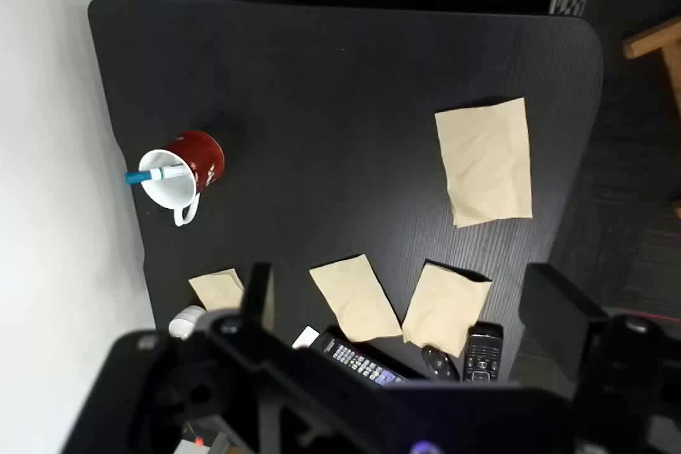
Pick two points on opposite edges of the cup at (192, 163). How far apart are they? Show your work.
Actual size: about 12.9 cm
Edge pixels: (154, 200), (216, 141)
Apparent size = sqrt((216 - 154)^2 + (200 - 141)^2) = 86 px
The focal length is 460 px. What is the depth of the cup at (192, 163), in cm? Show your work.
Distance = focal length * actual size / apparent size = 460 * 12.9 / 86 = 69.0 cm
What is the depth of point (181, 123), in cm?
71.0
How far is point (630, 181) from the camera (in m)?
1.45
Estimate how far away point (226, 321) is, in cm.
11.6
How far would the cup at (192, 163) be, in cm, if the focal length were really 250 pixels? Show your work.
Distance = focal length * actual size / apparent size = 250 * 12.9 / 86 = 37.5 cm
